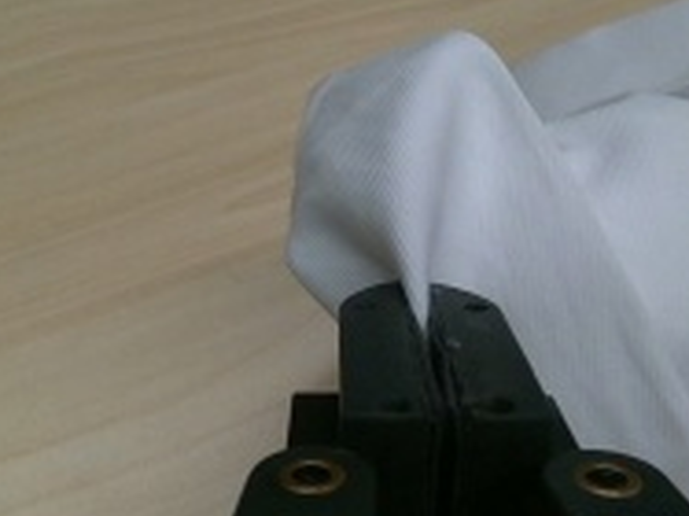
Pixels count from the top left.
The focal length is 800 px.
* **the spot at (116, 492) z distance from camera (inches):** 8
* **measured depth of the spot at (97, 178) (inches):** 10
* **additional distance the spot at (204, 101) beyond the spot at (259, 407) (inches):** 3
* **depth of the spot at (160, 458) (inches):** 8
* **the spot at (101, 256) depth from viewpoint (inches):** 9
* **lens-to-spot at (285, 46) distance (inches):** 12
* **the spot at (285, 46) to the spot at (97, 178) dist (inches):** 4
